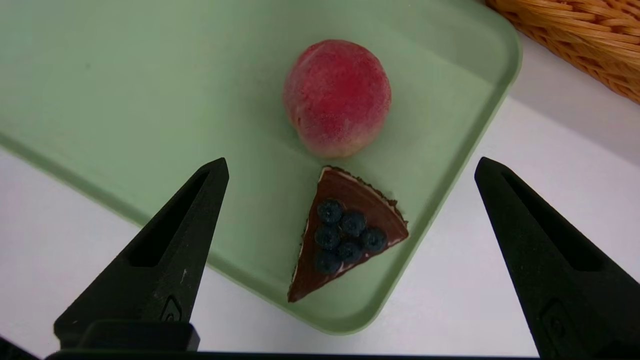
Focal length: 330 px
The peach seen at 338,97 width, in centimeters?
6cm
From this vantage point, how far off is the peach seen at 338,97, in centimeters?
18cm
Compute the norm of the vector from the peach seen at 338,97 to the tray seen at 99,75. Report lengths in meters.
0.20m
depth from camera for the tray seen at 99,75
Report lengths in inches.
10in
